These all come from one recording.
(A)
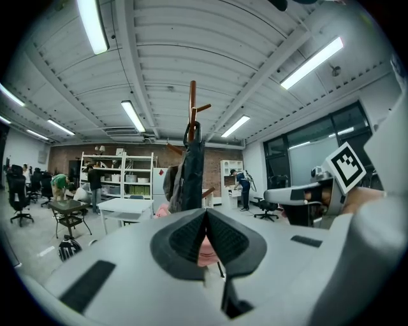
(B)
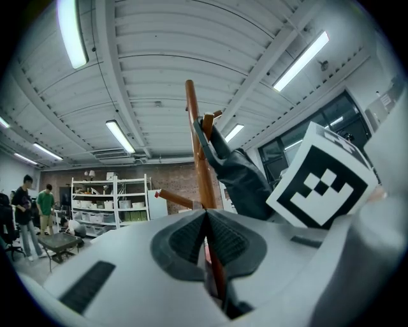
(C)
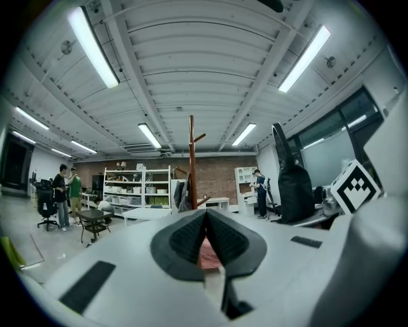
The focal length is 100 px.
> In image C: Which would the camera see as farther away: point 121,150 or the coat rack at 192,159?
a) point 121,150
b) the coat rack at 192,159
a
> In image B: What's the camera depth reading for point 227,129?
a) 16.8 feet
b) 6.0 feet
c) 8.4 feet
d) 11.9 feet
c
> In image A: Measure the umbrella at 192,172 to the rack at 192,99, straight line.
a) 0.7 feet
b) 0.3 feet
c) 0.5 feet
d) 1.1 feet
d
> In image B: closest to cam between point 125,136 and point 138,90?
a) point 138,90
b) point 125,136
a
